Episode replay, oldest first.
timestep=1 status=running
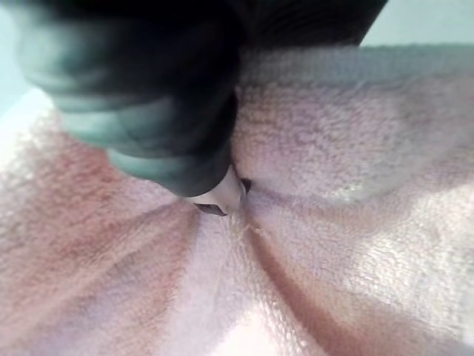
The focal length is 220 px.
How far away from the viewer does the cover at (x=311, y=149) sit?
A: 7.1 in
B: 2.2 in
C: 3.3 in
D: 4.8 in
C

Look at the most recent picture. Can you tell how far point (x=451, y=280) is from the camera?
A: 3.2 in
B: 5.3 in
A

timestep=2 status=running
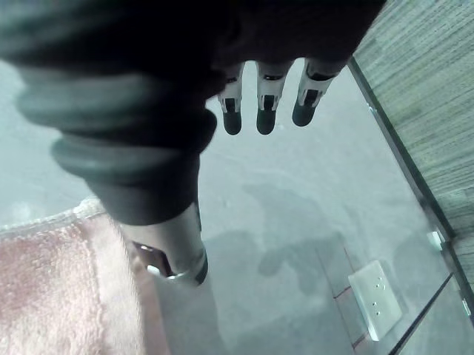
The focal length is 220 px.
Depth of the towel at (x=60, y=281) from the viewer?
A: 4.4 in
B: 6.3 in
B

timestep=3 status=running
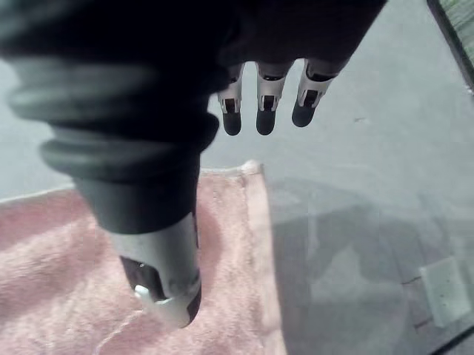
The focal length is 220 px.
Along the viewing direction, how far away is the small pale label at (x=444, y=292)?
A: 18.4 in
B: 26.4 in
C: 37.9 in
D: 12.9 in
D

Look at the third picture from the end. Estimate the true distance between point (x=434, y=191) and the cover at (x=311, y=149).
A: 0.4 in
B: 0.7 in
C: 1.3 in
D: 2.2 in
D

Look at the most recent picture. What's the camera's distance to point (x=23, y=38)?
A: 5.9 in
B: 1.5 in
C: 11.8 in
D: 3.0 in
B

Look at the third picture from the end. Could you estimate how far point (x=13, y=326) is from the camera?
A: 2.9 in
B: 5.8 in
A

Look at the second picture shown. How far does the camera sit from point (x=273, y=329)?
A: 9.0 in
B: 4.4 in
A

